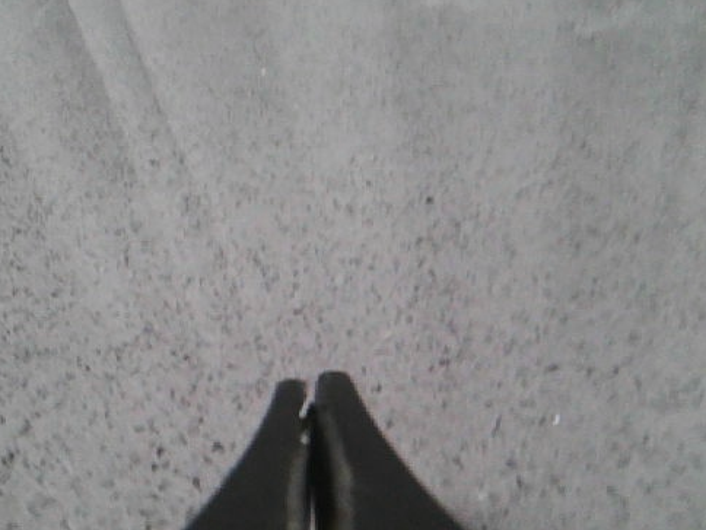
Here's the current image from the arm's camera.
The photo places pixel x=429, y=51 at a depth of 37.6 centimetres.
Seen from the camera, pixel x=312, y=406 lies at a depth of 10.2 centimetres.
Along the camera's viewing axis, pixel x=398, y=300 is 22.7 centimetres out.
